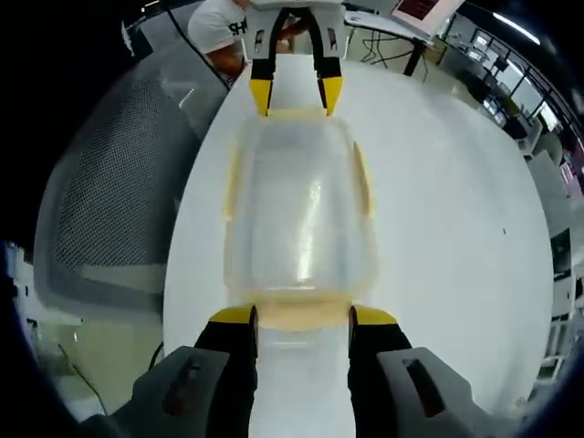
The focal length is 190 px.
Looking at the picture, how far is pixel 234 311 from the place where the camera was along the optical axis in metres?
0.095

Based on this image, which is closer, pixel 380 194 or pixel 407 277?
pixel 407 277

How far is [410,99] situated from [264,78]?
1.294 feet

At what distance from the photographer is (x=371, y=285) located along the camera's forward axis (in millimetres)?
199

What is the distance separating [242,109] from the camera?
288mm

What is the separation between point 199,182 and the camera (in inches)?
9.27

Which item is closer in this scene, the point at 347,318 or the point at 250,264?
the point at 347,318

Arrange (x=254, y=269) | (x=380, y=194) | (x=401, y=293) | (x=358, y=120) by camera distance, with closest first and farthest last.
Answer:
(x=254, y=269) < (x=401, y=293) < (x=380, y=194) < (x=358, y=120)

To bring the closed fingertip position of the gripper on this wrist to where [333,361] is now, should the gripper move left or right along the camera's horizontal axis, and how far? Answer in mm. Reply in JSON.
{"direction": "right", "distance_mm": 25}

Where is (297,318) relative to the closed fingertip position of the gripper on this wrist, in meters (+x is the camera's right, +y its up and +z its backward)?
(-0.013, -0.007, 0.015)

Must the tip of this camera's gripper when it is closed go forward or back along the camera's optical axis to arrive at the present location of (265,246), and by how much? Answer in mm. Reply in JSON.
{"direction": "forward", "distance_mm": 50}

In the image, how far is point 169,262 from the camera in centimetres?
19.7

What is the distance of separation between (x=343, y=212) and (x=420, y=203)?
0.137 metres

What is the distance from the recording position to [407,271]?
0.673 feet

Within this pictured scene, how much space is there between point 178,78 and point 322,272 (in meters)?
0.367

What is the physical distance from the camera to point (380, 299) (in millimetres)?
193

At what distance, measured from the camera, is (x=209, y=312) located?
181 millimetres

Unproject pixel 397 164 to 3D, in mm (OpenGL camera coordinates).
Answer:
(149, 88, -259)

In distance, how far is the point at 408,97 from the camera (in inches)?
13.58

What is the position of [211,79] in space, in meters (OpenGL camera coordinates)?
(-0.173, 0.279, -0.274)

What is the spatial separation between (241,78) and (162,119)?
0.738ft

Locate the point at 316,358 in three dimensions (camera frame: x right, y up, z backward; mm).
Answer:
(18, -145, -169)

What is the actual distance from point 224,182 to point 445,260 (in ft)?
1.054

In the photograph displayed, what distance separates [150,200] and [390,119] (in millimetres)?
419

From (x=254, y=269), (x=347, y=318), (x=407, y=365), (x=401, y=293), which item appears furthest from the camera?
(x=401, y=293)

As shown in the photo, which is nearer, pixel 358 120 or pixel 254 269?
pixel 254 269

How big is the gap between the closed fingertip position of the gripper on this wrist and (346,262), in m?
0.061
